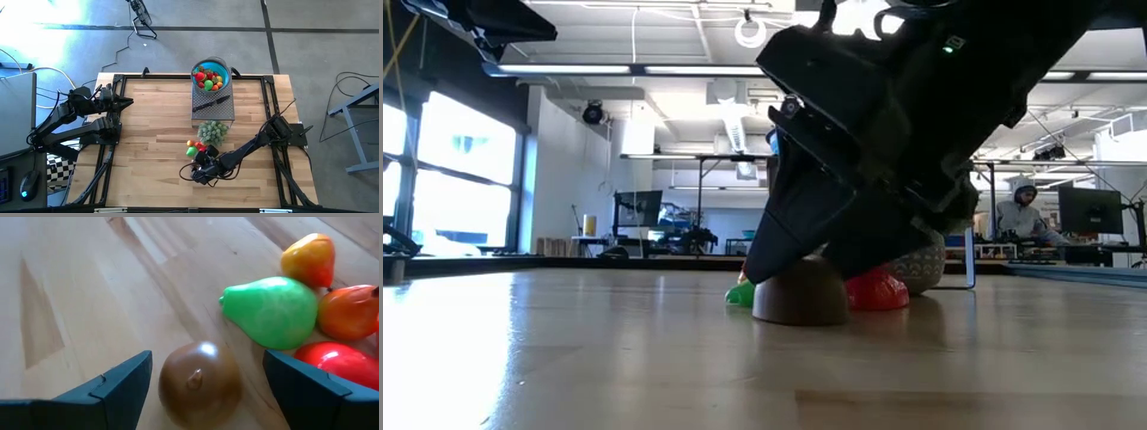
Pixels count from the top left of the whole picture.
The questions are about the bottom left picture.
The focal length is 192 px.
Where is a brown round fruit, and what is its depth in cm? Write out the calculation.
Location: (198, 382)
Edge pixels: (163, 404), (238, 367)
Size in pixels = sqrt((238 - 163)^2 + (404 - 367)^2) = 84 px
Real size: about 4.3 cm
Distance from the camera = focal length * real size / size in pixels = 192 * 4.3 / 84 = 9.8 cm
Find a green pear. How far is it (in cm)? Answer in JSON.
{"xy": [272, 312], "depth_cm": 11.1}
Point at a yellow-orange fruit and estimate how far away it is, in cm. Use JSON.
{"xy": [308, 259], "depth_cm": 11.6}
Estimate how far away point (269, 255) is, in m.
0.149
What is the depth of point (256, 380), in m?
0.116
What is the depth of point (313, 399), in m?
0.069
